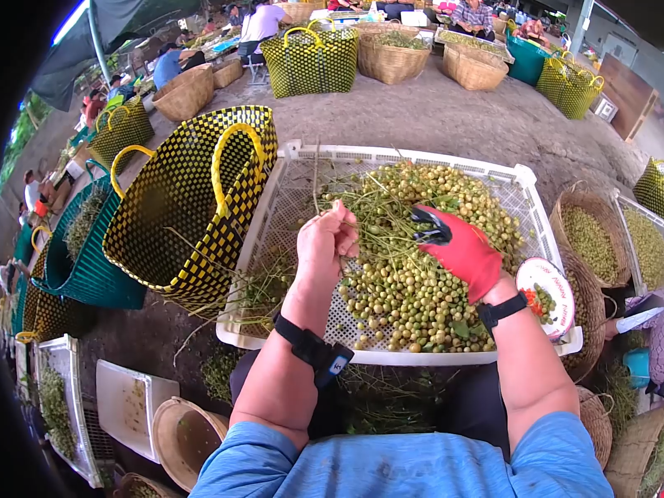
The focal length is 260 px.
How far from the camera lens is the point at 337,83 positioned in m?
1.540

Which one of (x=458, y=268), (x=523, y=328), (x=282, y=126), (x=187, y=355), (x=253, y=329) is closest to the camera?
(x=523, y=328)

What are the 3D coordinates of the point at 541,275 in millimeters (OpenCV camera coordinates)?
(500, 60, 463)

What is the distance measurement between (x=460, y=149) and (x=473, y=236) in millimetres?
1178

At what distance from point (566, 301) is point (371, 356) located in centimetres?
48.5

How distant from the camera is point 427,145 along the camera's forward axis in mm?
1241

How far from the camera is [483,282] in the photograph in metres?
0.299

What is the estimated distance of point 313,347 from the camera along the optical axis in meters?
0.298

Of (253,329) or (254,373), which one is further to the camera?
(253,329)

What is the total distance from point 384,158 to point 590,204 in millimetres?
1177

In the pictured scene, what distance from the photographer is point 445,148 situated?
4.174 feet

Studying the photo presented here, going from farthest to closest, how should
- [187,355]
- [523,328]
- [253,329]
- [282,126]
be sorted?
[282,126] > [187,355] > [253,329] > [523,328]

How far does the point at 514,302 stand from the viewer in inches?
10.90

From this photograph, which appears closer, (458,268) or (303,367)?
(303,367)

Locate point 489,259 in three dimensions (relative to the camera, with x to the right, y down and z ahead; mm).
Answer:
(213, 13, 300)

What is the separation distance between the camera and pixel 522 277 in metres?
0.484

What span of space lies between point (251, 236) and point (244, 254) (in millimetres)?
50

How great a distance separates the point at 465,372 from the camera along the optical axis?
0.664 meters

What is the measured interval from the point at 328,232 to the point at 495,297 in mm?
243

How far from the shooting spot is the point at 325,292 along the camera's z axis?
1.056 feet

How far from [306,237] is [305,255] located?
0.081ft

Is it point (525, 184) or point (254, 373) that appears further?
point (525, 184)

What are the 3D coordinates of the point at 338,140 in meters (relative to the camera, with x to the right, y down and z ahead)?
(0.017, -0.606, 1.345)
